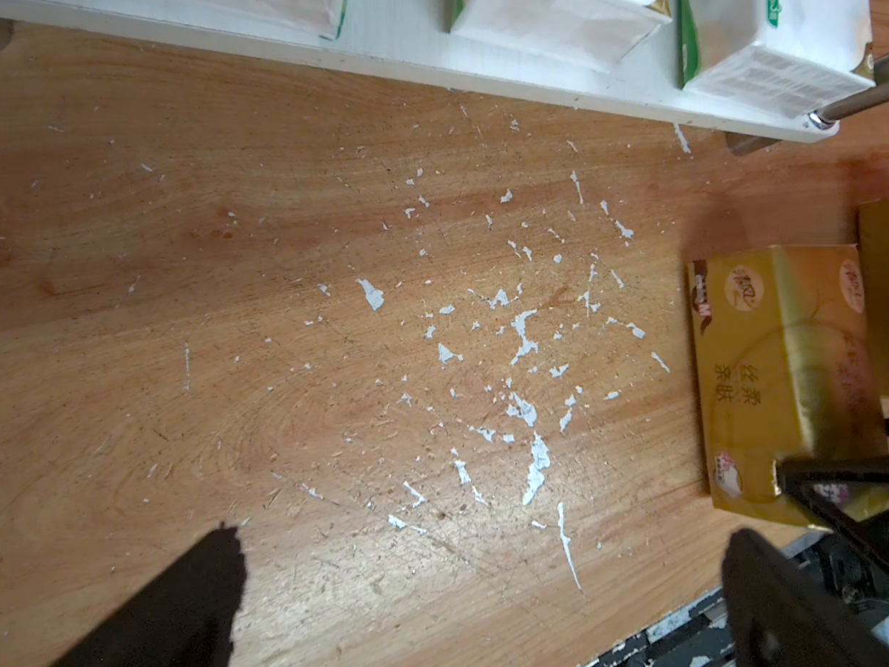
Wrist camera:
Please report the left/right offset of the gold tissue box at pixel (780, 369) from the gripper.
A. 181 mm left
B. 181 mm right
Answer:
B.
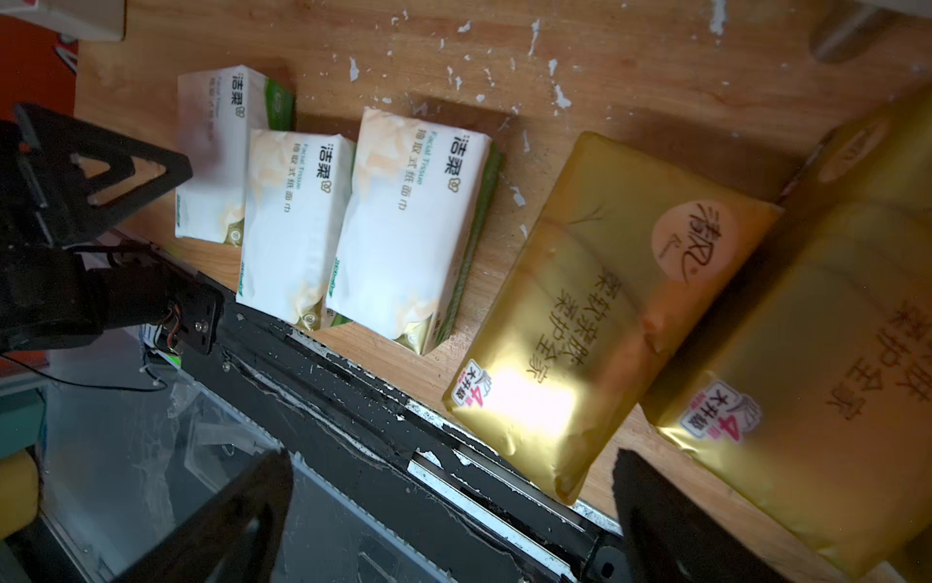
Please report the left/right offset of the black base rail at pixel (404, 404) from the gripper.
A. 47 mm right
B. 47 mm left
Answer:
B.
